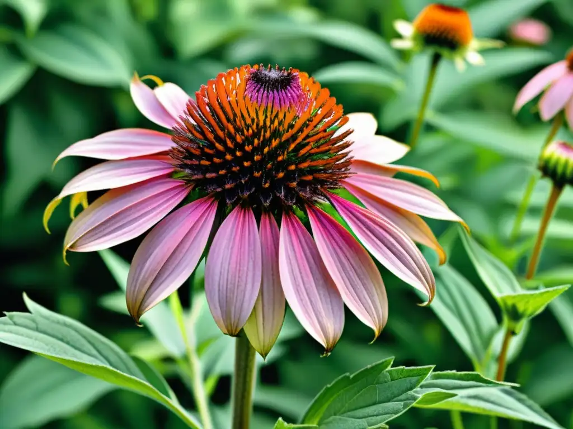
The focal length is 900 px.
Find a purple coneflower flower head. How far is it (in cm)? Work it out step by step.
Position in the image: (256, 205)
Edge pixels: (58, 157), (439, 245)
Apparent span = √((439 − 58)² + (245 − 157)²) = 391 px
Physical span ≈ 8.1 cm
Depth = focal length × physical span / apparent span = 900 × 8.1 / 391 = 18.6 cm
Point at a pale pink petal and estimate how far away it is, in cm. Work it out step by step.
Position in the image: (268, 292)
Edge pixels: (263, 357), (271, 215)
Apparent span = √((271 − 263)² + (357 − 215)²) = 142 px
Physical span ≈ 2.7 cm
Depth = focal length × physical span / apparent span = 900 × 2.7 / 142 = 17.1 cm
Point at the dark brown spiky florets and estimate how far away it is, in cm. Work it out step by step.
Position in the image: (263, 139)
Edge pixels: (173, 136), (351, 142)
Apparent span = √((351 − 173)² + (142 − 136)²) = 178 px
Physical span ≈ 3.8 cm
Depth = focal length × physical span / apparent span = 900 × 3.8 / 178 = 19.2 cm
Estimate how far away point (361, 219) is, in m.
0.186
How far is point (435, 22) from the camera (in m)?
0.276
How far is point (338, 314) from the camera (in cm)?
17.0
